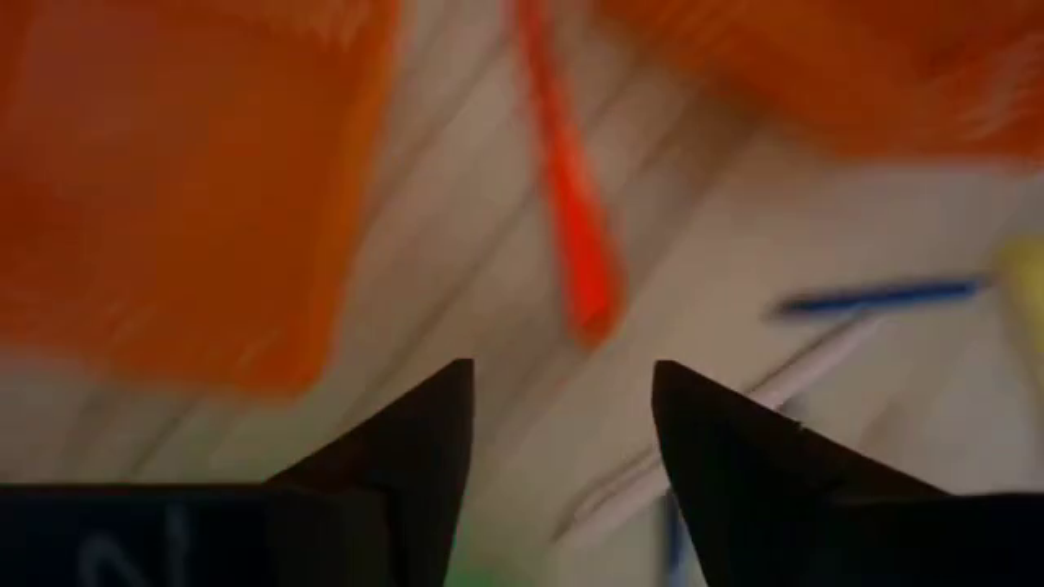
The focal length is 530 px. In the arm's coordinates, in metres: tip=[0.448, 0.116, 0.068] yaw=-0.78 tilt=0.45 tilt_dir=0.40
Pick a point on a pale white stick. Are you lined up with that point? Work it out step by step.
Pale white stick: pixel (640, 486)
Going straight down, the gripper lands at: (517, 368)
Error right in the picture ≈ 0.045 m
Error up in the picture ≈ -0.044 m
Picture right, in the arm's axes = (cos(yaw), sin(yaw)) = (cos(-0.78), sin(-0.78)) = (0.711, -0.703)
Picture up, in the arm's axes = (-sin(yaw), cos(yaw)) = (0.703, 0.711)
Move = error right × picture right + error up × picture up = 0.045 × (0.711, -0.703) + (-0.044) × (0.703, 0.711) = (0.001, -0.063) m
New position = tip + move = (0.448, 0.116) + (0.001, -0.063) = (0.449, 0.053) m
Length of the move = √(0.001² + (-0.063)²) = 0.063 m
Lined up (within 0.02 m)? 0.063 ≥ 0.02, so no
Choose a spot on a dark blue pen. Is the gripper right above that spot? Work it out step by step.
Dark blue pen: pixel (893, 295)
Going straight down, the gripper lands at: (517, 368)
Error right in the picture ≈ 0.150 m
Error up in the picture ≈ 0.026 m
Picture right, in the arm's axes = (cos(yaw), sin(yaw)) = (cos(-0.78), sin(-0.78)) = (0.711, -0.703)
Picture up, in the arm's axes = (-sin(yaw), cos(yaw)) = (0.703, 0.711)
Move = error right × picture right + error up × picture up = 0.150 × (0.711, -0.703) + 0.026 × (0.703, 0.711) = (0.125, -0.087) m
New position = tip + move = (0.448, 0.116) + (0.125, -0.087) = (0.573, 0.029) m
Length of the move = √(0.125² + (-0.087)²) = 0.152 m
Lined up (within 0.02 m)? 0.152 ≥ 0.02, so no
